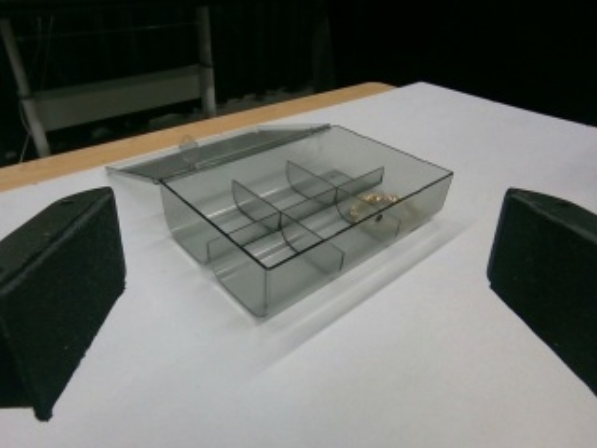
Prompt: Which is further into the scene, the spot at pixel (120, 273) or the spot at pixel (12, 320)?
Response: spot at pixel (120, 273)

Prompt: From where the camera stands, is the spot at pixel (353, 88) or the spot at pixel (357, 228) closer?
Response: spot at pixel (357, 228)

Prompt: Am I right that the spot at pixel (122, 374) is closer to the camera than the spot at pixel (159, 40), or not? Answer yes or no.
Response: yes

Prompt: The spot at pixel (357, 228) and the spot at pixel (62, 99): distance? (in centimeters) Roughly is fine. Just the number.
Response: 167

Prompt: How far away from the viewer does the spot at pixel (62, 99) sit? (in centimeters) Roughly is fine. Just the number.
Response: 153

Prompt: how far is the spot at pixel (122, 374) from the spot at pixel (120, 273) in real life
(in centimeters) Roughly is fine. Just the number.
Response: 14

